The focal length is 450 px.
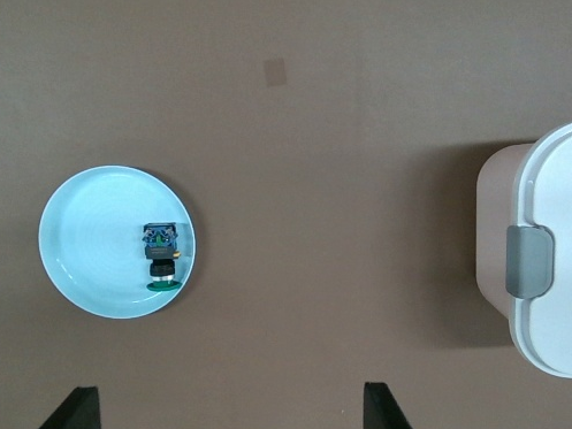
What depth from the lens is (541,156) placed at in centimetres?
38.2

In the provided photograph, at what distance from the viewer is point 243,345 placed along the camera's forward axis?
21.83 inches

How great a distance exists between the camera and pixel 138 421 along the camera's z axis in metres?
0.565

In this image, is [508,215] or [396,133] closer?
[508,215]

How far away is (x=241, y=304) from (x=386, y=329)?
18.3 cm

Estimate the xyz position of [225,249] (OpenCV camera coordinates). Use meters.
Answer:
(-0.074, 0.042, 0.534)

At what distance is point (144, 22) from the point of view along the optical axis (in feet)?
1.603

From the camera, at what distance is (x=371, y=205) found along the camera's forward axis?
21.02 inches

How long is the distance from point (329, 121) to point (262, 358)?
0.990 feet

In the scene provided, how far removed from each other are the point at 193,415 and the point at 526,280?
1.389 feet

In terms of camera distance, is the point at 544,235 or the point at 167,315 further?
the point at 167,315

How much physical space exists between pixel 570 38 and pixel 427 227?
259 millimetres

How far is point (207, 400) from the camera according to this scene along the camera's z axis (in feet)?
1.852

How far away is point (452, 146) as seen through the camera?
52.7 cm

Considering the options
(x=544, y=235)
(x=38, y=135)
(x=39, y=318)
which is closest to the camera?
(x=544, y=235)

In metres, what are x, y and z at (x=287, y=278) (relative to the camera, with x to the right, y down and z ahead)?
(0.001, 0.079, 0.544)

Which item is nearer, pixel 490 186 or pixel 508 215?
pixel 508 215

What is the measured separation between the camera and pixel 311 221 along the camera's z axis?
534mm

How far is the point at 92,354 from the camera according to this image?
548 mm

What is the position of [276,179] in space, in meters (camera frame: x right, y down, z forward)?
(-0.011, -0.040, 0.524)

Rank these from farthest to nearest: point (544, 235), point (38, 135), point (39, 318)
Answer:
point (39, 318) → point (38, 135) → point (544, 235)

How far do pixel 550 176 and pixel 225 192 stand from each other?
32.5 cm

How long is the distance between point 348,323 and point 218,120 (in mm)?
293
